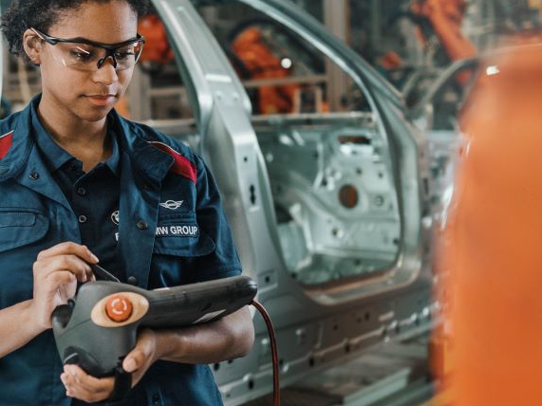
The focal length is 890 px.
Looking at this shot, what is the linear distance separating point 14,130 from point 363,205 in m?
3.15

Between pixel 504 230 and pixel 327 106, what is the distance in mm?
8148

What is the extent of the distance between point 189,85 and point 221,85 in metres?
0.13

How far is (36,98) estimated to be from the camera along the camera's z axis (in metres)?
1.66

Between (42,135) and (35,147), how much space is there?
34 millimetres

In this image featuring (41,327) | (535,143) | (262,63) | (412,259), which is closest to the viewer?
(535,143)

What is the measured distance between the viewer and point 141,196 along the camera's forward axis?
5.18ft

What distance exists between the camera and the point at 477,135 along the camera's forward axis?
111cm

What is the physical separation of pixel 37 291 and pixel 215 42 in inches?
78.3

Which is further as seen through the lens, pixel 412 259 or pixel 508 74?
pixel 412 259

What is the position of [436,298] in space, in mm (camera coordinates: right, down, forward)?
(763, 453, 4434)

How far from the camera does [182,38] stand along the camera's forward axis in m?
3.00

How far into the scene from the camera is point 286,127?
4576 mm

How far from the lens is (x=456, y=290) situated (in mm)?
1129

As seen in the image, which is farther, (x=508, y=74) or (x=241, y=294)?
(x=241, y=294)

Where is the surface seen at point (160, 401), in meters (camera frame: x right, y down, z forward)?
(-0.19, 0.34, 1.52)

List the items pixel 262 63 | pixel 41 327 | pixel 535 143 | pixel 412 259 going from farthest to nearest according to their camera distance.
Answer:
pixel 262 63
pixel 412 259
pixel 41 327
pixel 535 143

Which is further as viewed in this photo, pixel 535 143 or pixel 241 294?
pixel 241 294

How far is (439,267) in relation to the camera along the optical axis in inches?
177

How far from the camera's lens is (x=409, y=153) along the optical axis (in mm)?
4236

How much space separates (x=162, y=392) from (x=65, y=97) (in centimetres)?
54

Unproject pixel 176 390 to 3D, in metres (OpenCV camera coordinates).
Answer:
(-0.17, 0.33, 1.56)

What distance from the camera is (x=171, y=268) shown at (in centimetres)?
160
